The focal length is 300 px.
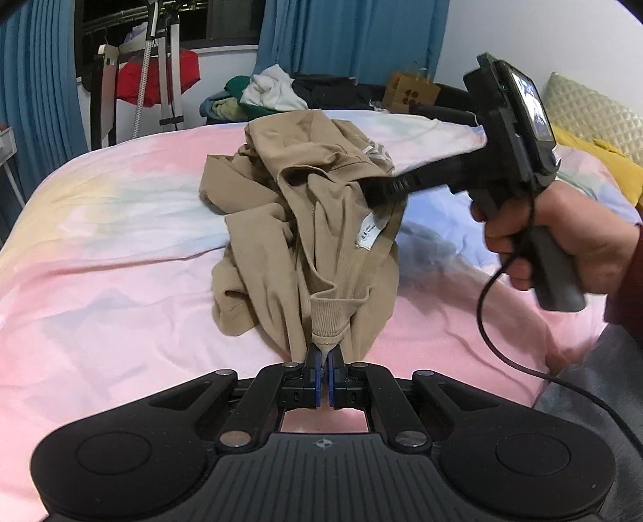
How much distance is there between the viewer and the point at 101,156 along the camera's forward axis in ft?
1.439

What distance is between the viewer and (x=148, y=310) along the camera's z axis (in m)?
0.215

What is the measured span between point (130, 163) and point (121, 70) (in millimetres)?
1044

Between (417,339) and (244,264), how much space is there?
15.0cm

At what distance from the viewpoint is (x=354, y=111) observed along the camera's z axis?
72.4 centimetres

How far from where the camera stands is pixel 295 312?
0.632 feet

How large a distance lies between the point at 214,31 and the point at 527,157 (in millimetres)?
2033

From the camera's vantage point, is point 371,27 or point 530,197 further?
point 371,27

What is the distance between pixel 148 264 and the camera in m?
0.257

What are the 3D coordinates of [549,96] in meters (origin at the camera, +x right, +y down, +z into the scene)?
(1.291, -1.022, 1.085)

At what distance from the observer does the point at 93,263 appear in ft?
0.787

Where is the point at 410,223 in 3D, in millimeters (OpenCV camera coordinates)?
(105, -64, 347)

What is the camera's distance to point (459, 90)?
5.046ft

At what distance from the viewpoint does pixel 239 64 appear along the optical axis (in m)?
1.404

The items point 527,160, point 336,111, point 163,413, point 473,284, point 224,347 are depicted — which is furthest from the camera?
point 336,111

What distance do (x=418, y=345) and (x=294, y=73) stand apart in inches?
67.09

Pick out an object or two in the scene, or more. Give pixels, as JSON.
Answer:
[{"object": "pastel tie-dye bedsheet", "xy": [121, 257]}]

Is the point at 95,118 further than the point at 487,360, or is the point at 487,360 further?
the point at 95,118
